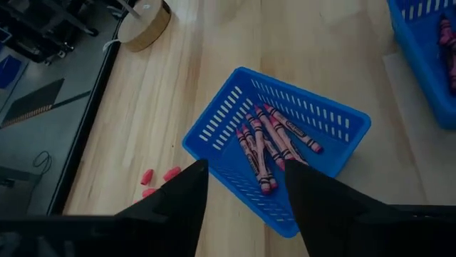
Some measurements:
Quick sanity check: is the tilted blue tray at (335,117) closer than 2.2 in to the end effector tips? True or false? false
